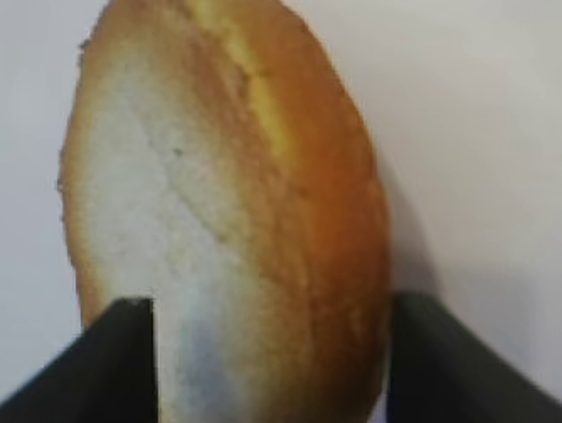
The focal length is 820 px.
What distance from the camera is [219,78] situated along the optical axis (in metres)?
0.124

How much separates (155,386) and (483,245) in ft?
0.248

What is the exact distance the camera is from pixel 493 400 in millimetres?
88

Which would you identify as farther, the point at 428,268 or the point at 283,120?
the point at 428,268

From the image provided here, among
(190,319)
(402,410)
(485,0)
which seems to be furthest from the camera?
(485,0)

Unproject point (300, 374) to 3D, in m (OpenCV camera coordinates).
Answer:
(0.003, 0.024, 0.122)

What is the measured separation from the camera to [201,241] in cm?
13.1

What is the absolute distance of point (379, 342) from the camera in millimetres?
129

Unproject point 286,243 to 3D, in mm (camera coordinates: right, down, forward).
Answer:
(1, 5, 121)

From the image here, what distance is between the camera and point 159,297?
0.457 feet

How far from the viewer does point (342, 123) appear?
129 millimetres

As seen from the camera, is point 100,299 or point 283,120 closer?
point 283,120

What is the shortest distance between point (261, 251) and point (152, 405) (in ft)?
0.089

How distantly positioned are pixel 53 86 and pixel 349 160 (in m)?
0.099

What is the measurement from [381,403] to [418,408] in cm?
7.0

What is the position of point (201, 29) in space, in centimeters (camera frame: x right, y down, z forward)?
(-1.2, -2.8, 12.6)

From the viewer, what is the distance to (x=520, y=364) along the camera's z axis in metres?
0.165

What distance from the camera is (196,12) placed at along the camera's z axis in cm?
12.8

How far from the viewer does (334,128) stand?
128 millimetres

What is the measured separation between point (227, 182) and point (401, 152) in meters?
0.054

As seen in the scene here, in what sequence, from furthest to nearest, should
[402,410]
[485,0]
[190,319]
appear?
1. [485,0]
2. [190,319]
3. [402,410]

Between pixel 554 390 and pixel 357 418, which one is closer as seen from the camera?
pixel 357 418

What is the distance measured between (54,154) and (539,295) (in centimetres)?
11.7
